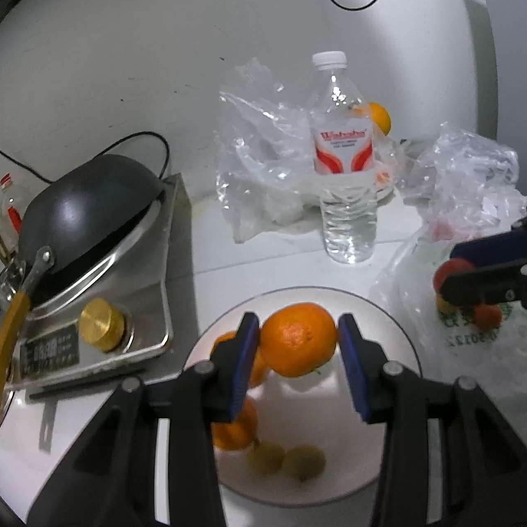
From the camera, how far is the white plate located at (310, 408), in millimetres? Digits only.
160
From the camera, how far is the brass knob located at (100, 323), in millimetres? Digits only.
140
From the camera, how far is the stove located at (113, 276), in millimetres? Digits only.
207
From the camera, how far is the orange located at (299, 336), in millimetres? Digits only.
109
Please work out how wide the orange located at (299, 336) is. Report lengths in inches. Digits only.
1.5
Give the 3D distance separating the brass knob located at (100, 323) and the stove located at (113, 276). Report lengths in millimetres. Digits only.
84
